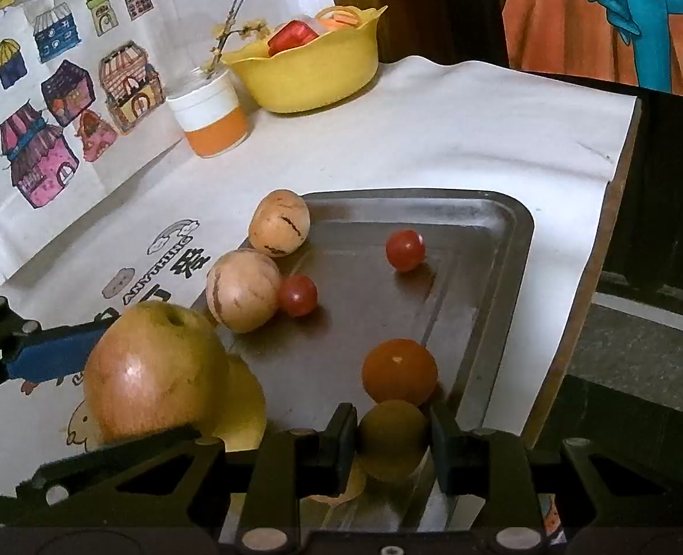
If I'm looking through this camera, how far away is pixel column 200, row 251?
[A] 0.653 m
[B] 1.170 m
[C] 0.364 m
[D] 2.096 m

[C] 0.364 m

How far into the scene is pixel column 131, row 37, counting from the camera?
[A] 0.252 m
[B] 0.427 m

[B] 0.427 m

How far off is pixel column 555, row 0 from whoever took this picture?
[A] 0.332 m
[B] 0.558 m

[B] 0.558 m

